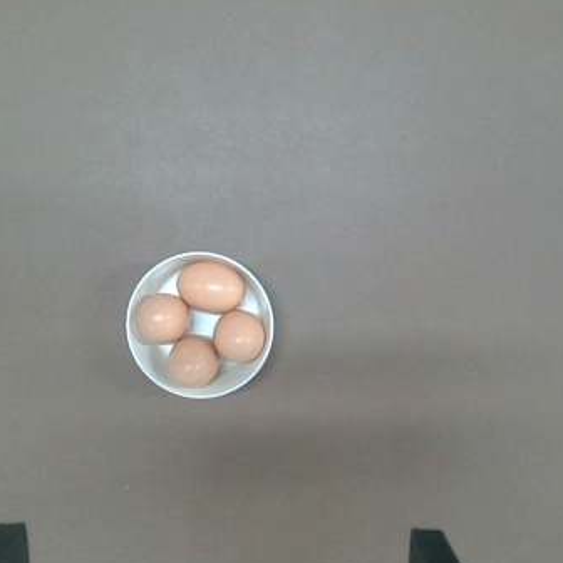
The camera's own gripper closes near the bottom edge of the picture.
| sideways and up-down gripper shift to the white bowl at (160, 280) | Left by 3 inches / up by 2 inches |
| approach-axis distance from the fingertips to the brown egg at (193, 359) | 14 inches |
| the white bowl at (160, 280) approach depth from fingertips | 15 inches |
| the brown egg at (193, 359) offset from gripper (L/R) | Left by 2 inches |
